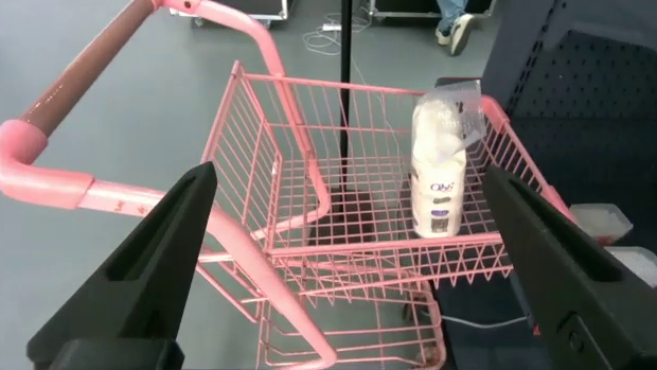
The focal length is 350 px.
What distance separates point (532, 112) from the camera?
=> 64.5 cm
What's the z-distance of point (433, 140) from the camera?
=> 47.4 cm
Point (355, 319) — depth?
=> 105.2 cm
